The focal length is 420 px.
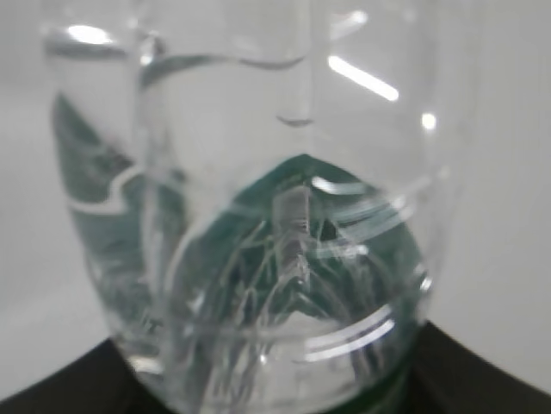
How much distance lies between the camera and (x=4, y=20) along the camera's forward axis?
20.3 cm

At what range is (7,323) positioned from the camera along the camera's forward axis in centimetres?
22.2

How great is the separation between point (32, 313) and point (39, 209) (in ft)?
0.19

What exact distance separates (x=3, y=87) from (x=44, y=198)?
6.3 cm

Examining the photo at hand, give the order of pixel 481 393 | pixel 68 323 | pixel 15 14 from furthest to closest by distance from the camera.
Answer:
pixel 68 323 > pixel 15 14 > pixel 481 393

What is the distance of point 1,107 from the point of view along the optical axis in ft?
0.67

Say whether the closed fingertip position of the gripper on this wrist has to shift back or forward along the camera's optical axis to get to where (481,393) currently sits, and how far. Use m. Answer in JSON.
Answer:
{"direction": "back", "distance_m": 0.059}

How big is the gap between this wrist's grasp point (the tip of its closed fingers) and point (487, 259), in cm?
24.3

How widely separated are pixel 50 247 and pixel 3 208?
1.60 inches

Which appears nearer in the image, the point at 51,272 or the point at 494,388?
the point at 494,388

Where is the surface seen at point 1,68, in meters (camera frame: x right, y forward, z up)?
(-0.132, 0.204, 0.059)

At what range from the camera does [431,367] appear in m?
0.07

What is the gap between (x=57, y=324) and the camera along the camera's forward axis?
0.26 m

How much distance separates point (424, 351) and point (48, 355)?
249mm

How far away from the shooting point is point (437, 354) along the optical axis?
0.244ft

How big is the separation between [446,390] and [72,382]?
57 mm

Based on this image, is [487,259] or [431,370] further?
[487,259]

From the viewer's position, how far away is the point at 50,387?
65 millimetres

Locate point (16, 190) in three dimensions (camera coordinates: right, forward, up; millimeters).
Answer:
(-134, 220, 1)

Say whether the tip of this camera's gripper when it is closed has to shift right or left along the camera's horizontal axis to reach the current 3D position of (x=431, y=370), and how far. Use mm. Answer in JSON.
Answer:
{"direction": "right", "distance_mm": 26}

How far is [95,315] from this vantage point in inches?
11.44

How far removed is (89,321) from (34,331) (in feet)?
0.15

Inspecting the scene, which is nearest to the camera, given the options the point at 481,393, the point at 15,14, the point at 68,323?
the point at 481,393

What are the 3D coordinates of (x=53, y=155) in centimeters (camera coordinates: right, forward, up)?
(-12.6, 24.1, 2.0)

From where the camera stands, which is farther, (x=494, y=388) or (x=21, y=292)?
(x=21, y=292)

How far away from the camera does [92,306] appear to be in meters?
0.29

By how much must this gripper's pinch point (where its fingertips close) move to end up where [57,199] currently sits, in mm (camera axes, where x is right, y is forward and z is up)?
(-127, 126, 21)
